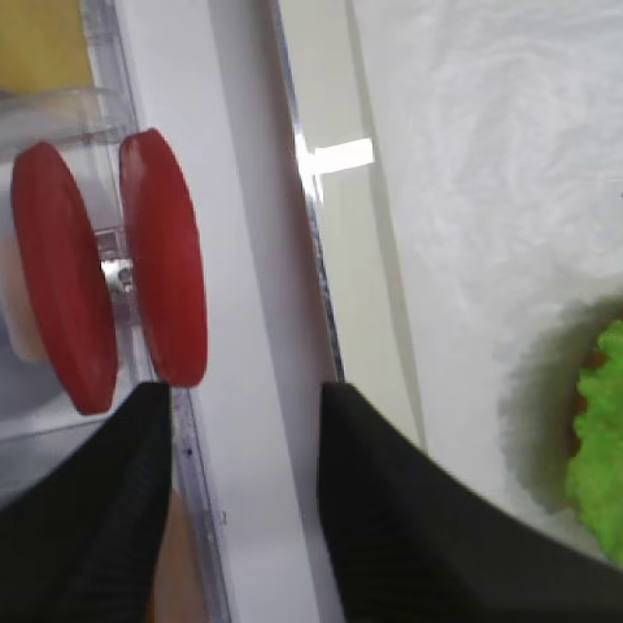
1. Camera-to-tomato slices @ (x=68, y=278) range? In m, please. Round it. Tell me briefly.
Maybe 0.18 meters.
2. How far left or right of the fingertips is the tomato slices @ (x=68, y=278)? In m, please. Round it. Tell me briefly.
Maybe 0.05 meters left.
